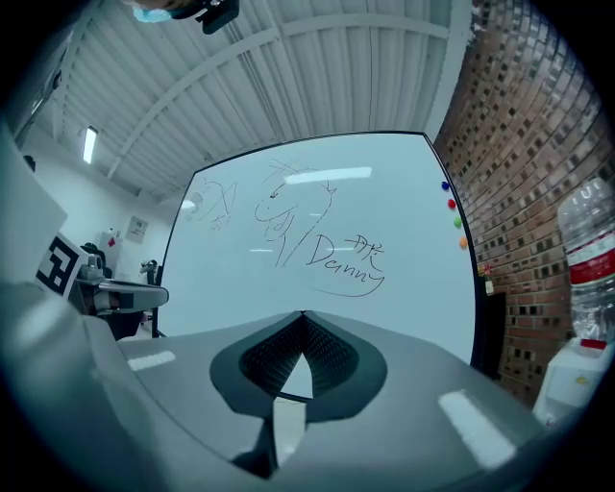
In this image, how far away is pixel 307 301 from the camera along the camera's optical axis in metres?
0.350

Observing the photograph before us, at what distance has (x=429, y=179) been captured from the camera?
14.07 inches

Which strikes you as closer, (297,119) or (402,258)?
(402,258)

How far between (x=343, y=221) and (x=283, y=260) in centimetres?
19.7

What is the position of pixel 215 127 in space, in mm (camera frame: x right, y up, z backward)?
(-1148, 1478, -1387)

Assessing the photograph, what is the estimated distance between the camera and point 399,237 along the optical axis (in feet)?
1.107

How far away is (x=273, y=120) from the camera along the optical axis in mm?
1393

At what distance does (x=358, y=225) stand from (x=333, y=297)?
7.80 inches

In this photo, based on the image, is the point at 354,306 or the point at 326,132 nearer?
the point at 354,306

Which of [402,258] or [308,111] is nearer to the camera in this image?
[402,258]

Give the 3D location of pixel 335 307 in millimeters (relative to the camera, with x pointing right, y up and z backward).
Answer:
(73, -155, -330)

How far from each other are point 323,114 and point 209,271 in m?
1.838

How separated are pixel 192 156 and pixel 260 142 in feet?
3.958

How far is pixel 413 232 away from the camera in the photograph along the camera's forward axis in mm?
331

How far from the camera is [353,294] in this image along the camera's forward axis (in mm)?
329

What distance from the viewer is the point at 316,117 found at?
4.442 feet

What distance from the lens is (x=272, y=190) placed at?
19.15 inches
